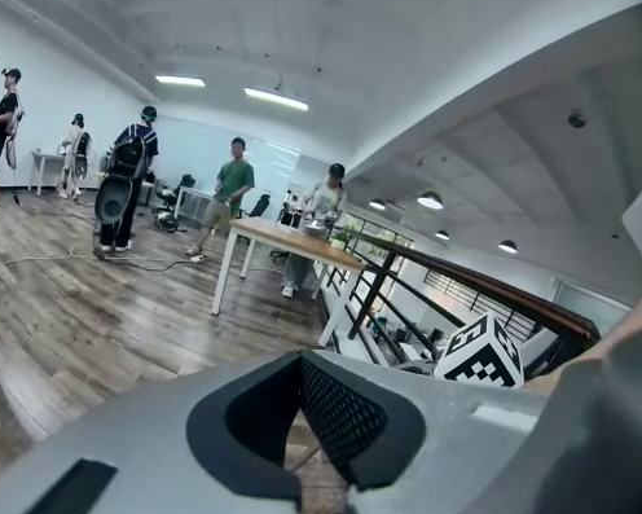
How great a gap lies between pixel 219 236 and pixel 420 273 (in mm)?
7717

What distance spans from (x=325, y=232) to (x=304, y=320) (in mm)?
985

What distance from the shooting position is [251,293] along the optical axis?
2.00 meters

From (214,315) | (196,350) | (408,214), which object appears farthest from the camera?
(408,214)

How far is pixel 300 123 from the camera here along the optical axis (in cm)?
416.8

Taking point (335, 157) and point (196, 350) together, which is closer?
point (196, 350)

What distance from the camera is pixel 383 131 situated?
2472 mm

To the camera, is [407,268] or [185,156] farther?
[407,268]

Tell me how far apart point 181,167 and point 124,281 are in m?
4.03

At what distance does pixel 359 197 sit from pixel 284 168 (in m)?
3.35

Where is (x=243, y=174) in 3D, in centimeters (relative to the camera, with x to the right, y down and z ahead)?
(-103.6, -113.5, 240.2)

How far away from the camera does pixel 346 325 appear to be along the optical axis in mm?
1937

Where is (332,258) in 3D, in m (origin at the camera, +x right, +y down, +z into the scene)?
(0.079, 0.010, 1.388)

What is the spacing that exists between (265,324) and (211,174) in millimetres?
4158

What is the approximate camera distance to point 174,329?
1.04 m

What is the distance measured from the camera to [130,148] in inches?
49.10

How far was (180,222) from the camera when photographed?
351.3 cm

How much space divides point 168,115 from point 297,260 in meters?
5.34

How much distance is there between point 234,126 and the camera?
12.928 ft

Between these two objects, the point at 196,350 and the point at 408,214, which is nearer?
the point at 196,350

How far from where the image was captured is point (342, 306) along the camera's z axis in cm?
151.7

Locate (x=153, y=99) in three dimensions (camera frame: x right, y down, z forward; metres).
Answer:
(-4.365, -4.245, 3.189)

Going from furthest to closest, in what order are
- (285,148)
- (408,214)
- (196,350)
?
(408,214) > (285,148) > (196,350)
